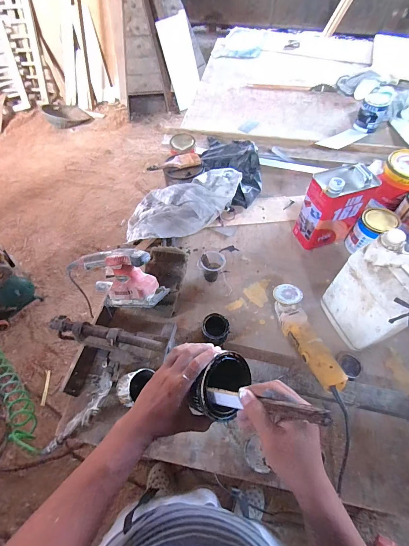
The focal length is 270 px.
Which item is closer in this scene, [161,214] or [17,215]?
[161,214]

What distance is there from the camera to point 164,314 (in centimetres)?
79.0

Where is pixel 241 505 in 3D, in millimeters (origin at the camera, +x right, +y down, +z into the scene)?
(157, 981, 1148)

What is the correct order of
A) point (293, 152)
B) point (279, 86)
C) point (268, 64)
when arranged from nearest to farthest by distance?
point (293, 152)
point (279, 86)
point (268, 64)

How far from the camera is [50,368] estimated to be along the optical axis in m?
1.464

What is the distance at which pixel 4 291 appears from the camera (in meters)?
1.451

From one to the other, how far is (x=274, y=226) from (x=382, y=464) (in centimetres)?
71.5

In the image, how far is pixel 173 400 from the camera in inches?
16.38

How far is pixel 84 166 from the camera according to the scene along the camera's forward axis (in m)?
2.367

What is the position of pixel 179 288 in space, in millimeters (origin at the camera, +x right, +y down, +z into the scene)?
(-73, 46, 804)

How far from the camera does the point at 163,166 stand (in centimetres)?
97.2

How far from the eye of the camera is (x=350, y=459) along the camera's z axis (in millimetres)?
608

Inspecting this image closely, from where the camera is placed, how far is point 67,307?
1645 mm

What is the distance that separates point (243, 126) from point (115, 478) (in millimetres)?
1371

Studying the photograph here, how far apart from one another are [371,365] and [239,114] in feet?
4.117

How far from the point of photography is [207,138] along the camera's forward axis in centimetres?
118.3

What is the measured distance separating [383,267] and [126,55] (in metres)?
2.694

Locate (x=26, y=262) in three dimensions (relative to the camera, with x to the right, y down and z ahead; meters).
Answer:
(-1.197, -0.070, 1.824)

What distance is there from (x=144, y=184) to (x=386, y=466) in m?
2.121

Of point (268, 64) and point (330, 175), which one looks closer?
point (330, 175)

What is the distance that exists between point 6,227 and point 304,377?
88.02 inches

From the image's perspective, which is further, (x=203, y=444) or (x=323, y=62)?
(x=323, y=62)

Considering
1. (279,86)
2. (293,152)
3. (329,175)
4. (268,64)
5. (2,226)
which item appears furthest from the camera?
(2,226)
